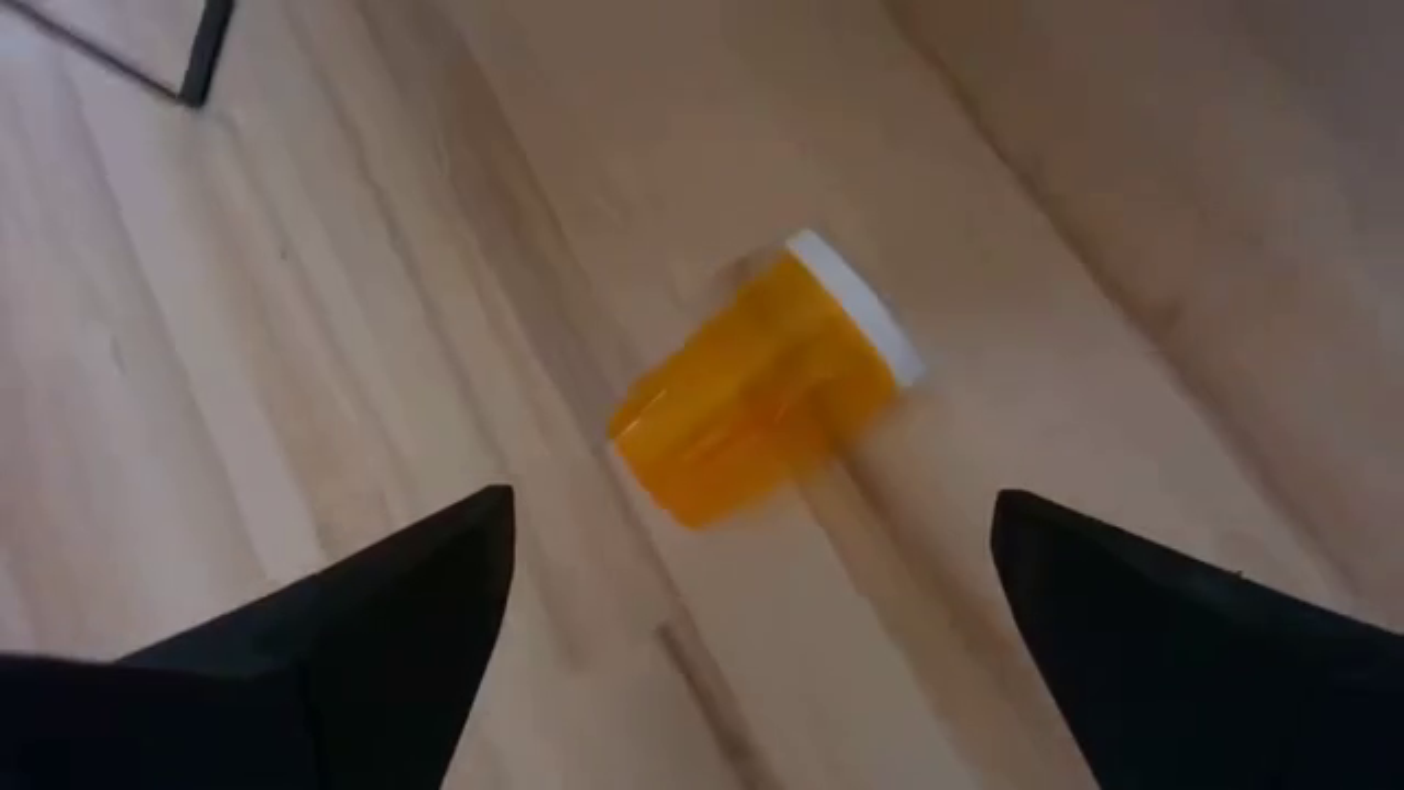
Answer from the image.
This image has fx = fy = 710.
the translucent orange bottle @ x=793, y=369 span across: 67 millimetres.
